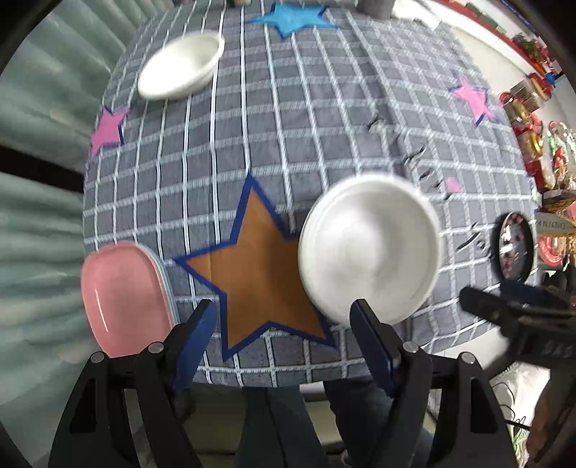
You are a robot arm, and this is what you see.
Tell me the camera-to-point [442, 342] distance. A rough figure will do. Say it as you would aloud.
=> Nine inches
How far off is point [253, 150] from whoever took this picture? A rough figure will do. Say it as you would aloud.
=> Nine inches
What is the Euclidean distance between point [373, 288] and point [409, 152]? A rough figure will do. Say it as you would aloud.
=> Seven inches
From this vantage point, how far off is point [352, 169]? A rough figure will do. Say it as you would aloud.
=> Nine inches
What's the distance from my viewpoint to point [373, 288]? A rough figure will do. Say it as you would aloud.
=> Eight inches
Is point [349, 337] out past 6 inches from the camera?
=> Yes
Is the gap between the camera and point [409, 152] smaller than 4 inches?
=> No
